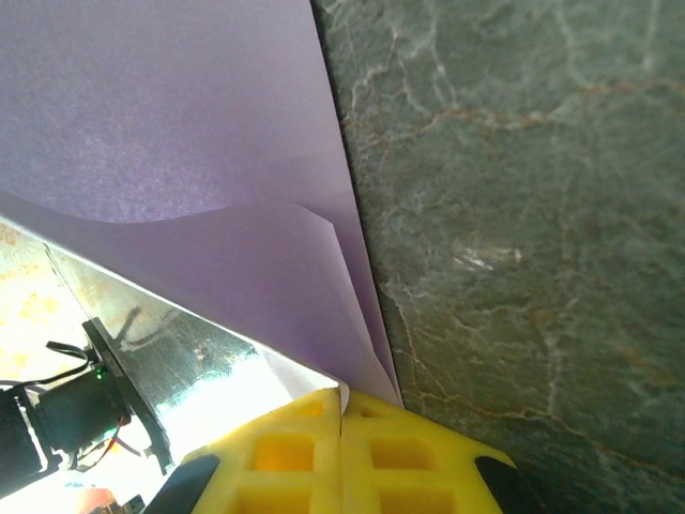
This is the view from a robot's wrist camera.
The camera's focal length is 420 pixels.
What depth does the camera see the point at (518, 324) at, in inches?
2.1 inches
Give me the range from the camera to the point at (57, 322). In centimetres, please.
65.5 centimetres
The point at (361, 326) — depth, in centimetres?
7.5 centimetres
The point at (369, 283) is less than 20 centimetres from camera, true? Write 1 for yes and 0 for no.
1
